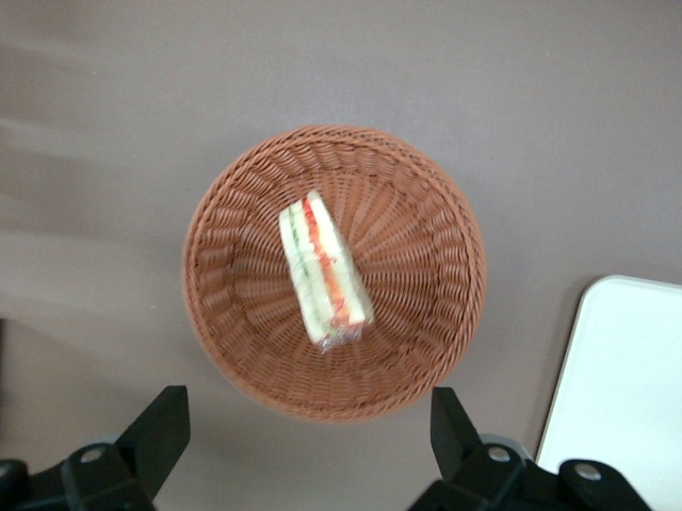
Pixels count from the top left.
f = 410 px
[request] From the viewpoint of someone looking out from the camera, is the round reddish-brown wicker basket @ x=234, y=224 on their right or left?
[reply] left
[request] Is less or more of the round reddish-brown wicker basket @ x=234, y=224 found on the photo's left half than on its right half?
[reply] more
